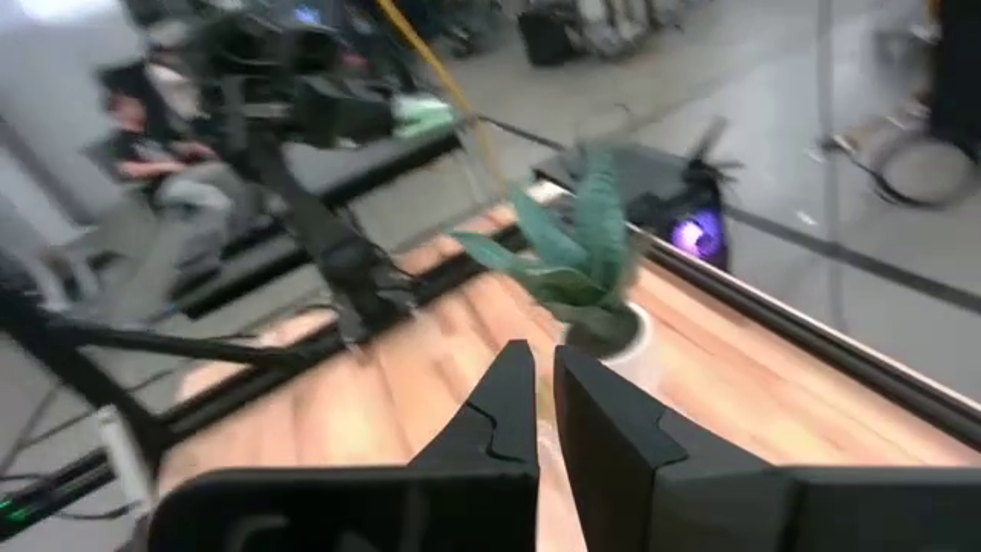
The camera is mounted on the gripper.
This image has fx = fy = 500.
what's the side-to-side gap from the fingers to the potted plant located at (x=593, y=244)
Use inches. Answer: right 3.4 in
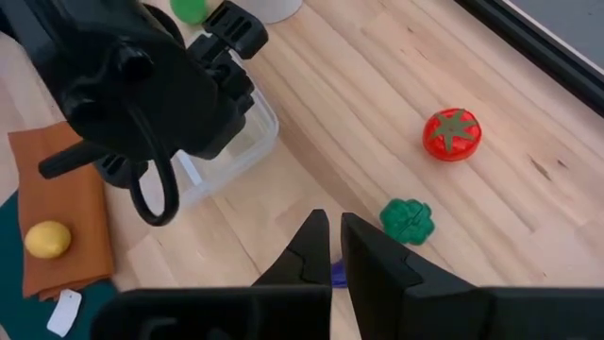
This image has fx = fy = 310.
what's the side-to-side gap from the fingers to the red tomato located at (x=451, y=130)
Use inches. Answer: right 5.4 in
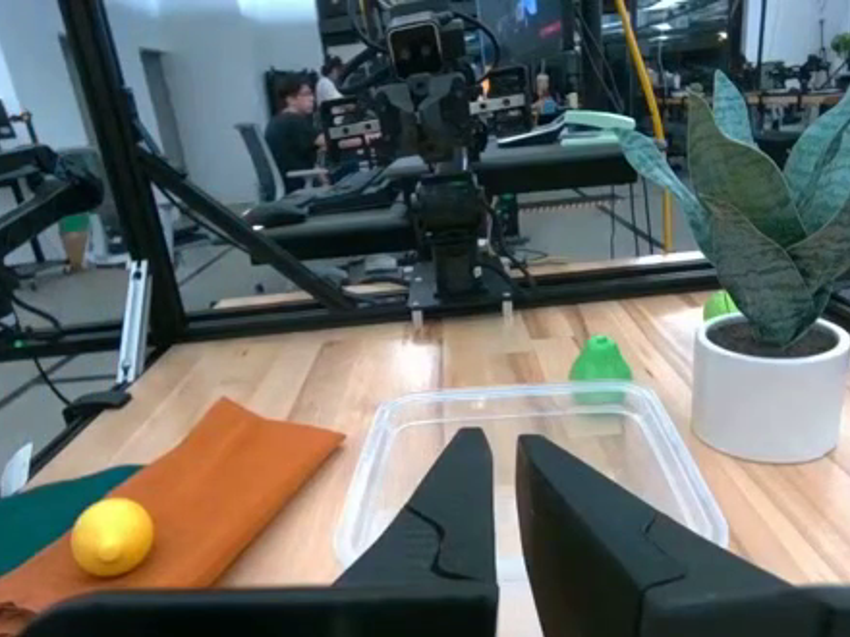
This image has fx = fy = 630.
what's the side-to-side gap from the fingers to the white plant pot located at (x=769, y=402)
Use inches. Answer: right 7.9 in
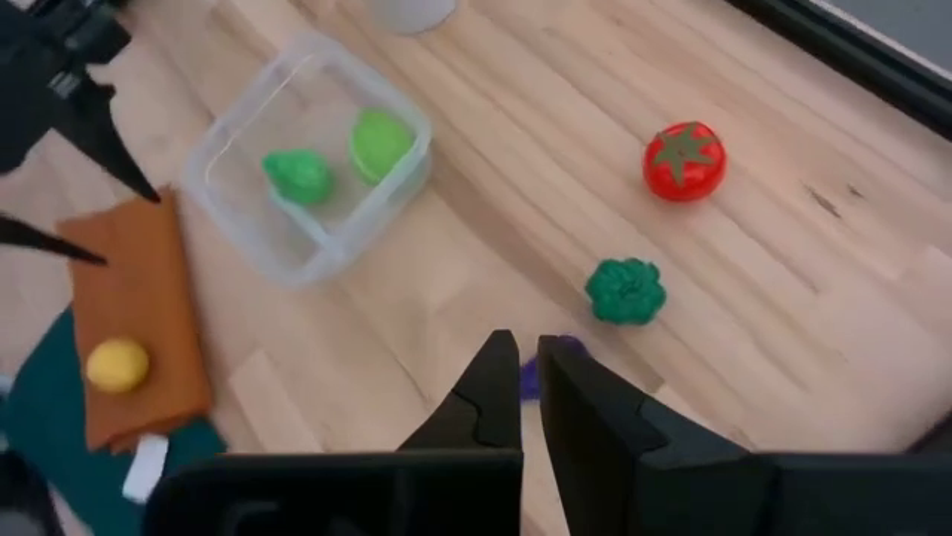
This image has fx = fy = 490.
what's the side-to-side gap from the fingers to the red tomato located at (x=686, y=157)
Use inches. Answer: right 5.1 in
